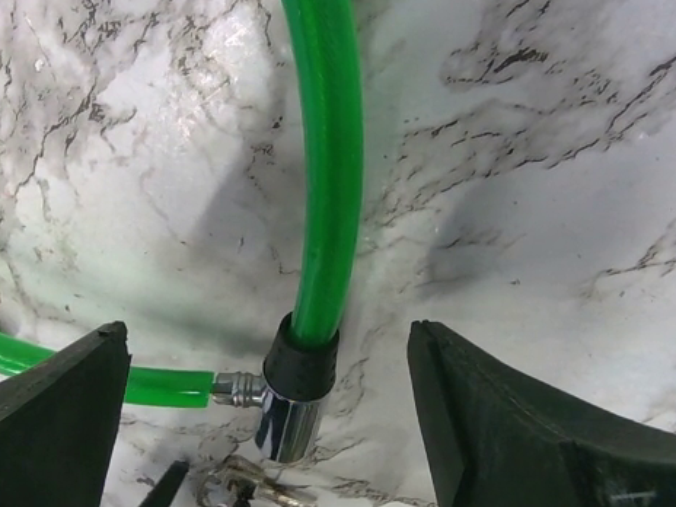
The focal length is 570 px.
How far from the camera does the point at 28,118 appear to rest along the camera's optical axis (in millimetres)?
150

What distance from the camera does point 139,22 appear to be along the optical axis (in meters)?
0.13

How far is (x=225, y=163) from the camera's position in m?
0.15

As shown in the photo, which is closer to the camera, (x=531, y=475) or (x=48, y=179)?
(x=531, y=475)

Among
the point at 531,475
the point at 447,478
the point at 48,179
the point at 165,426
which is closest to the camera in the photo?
the point at 531,475

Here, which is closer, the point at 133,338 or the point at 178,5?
the point at 178,5

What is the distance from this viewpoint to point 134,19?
129 millimetres

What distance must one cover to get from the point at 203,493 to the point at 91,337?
0.500ft

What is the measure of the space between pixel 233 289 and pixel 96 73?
0.235 feet

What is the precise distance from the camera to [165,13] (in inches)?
5.00

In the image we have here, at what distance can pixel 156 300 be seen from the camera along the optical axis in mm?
183

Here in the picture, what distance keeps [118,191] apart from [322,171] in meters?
0.07

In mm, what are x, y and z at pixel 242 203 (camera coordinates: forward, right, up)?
(154, -26, 14)

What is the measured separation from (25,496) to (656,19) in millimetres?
140

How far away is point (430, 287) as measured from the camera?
159 mm

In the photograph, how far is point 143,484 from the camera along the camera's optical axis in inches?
10.19

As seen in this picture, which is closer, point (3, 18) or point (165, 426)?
point (3, 18)

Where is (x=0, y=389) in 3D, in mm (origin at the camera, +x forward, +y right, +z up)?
(96, -60, -24)

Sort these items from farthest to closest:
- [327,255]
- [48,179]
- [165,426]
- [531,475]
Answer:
[165,426]
[48,179]
[327,255]
[531,475]

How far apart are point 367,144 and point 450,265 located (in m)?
0.04

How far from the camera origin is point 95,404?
12.0 centimetres

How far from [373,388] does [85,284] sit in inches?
4.02

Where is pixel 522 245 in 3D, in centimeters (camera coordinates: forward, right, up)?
(14.6, 4.6, 0.2)
